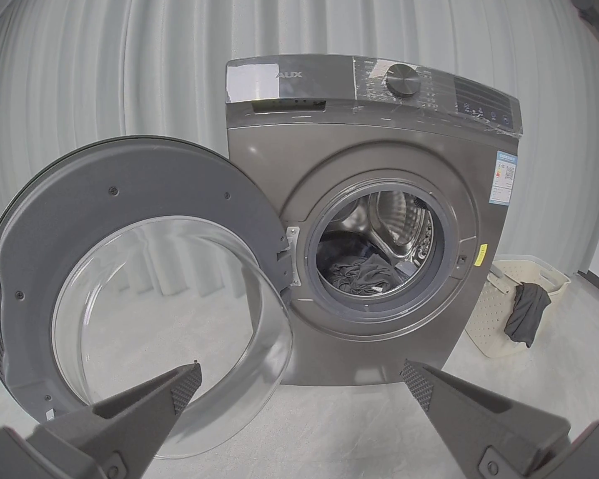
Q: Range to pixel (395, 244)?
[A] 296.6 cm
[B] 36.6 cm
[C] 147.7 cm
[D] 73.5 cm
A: [D] 73.5 cm
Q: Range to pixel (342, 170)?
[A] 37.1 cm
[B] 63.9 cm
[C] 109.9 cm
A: [A] 37.1 cm
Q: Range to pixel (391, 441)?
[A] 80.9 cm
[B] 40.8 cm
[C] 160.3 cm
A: [B] 40.8 cm
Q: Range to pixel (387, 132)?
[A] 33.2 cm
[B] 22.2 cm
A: [A] 33.2 cm
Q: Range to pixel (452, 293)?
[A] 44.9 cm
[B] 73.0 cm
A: [A] 44.9 cm
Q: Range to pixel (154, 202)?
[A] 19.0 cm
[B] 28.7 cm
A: [A] 19.0 cm
